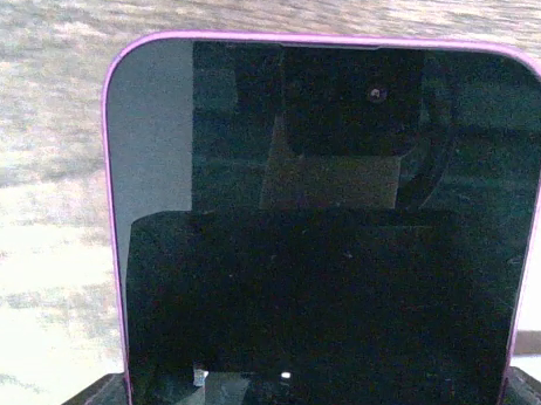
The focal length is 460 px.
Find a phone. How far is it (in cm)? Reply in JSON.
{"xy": [323, 197], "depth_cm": 7.7}
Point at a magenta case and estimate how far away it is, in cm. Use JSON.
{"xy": [293, 39], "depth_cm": 7.0}
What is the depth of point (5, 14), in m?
0.114
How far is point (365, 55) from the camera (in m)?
0.070
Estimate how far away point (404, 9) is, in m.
0.122
